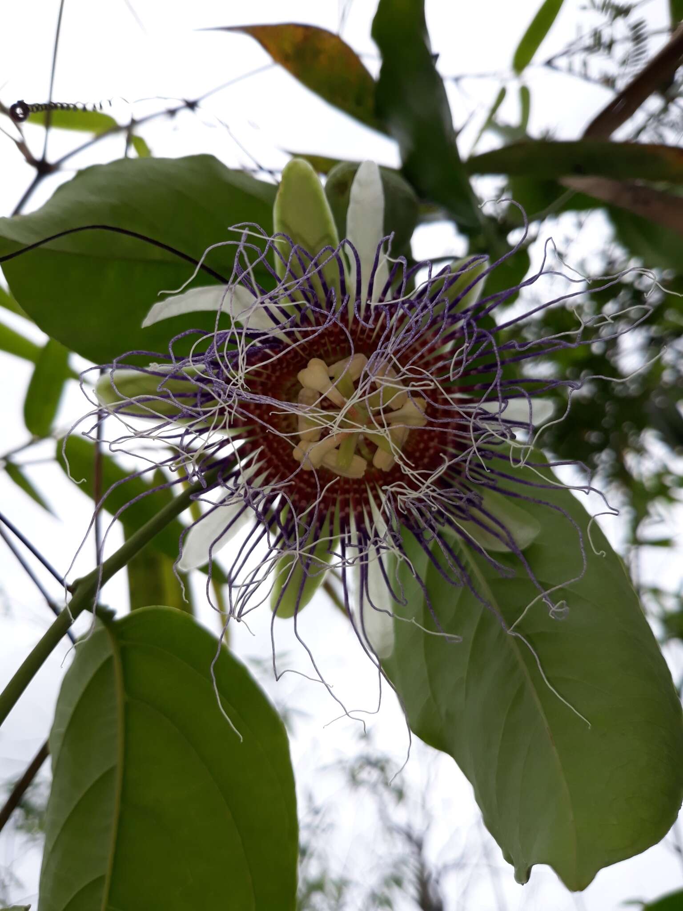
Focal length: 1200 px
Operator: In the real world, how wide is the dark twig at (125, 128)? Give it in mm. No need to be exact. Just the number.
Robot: 2
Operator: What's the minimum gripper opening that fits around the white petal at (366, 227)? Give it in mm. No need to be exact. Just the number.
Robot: 7
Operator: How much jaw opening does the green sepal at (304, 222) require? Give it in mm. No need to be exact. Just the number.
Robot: 11
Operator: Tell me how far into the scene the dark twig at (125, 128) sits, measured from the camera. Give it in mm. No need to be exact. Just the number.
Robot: 280
